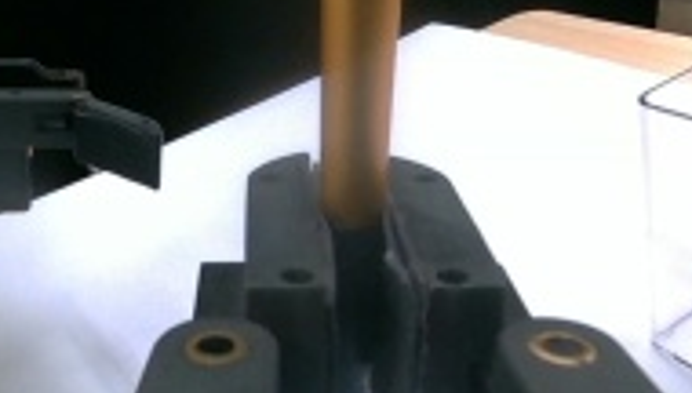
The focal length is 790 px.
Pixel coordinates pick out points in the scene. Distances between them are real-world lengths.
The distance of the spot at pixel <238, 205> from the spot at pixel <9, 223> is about sixteen centimetres.
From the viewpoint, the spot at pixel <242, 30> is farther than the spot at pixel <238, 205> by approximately eighty-five centimetres.
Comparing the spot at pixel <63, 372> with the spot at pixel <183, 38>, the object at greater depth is the spot at pixel <183, 38>.
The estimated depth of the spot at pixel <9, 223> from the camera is forty-nine centimetres.
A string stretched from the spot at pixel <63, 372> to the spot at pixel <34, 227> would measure sixteen centimetres.
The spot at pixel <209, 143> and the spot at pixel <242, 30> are eighty centimetres apart.
